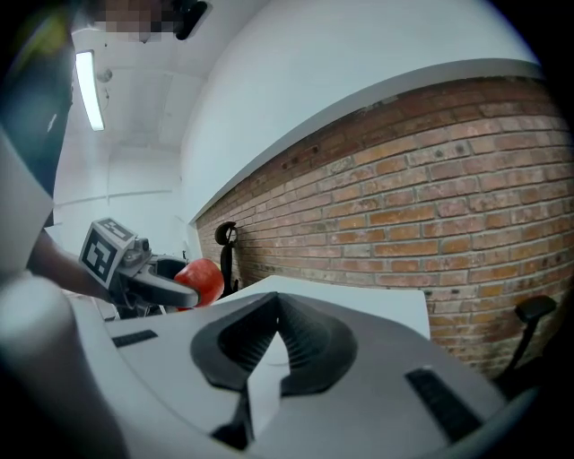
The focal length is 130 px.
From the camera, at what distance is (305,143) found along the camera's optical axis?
22.25 inches

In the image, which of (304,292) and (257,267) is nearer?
(304,292)

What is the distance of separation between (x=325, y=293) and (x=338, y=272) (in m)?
0.11

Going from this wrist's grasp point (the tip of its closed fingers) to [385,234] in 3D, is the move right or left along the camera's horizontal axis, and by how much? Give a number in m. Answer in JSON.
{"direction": "right", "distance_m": 0.351}

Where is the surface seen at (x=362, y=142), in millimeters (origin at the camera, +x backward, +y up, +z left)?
(-411, 320, -277)

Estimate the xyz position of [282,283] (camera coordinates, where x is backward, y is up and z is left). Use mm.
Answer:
(-706, -293, 26)

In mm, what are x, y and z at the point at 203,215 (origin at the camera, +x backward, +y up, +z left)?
(-1728, 195, 1171)

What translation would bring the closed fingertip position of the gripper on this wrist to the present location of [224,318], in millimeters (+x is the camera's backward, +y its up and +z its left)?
(44, 4, 27)

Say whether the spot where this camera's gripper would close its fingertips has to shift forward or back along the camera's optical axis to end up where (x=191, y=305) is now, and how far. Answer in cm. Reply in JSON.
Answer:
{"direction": "forward", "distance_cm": 3.8}

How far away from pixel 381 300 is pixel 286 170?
69.3 centimetres

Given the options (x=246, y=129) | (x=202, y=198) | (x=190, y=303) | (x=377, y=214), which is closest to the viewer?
(x=190, y=303)

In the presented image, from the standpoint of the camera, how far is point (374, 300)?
38.9 centimetres

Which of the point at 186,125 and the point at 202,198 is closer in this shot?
the point at 202,198

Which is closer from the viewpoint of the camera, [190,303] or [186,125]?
[190,303]

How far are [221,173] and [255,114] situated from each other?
0.46 m

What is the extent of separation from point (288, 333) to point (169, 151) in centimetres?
322.3

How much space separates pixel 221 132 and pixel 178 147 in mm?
2166

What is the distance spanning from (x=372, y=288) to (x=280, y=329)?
0.52 m

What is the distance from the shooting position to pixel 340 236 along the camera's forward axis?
0.53m

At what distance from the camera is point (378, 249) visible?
44.0 centimetres

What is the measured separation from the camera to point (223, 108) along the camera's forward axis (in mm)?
761

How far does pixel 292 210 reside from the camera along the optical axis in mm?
677

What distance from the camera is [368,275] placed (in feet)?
1.55

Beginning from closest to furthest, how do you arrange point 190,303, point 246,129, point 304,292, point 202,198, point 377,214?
point 190,303 < point 377,214 < point 304,292 < point 246,129 < point 202,198

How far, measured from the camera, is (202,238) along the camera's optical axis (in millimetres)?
1947

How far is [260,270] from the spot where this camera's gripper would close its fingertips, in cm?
89.3

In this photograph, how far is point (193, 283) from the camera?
6.29 inches
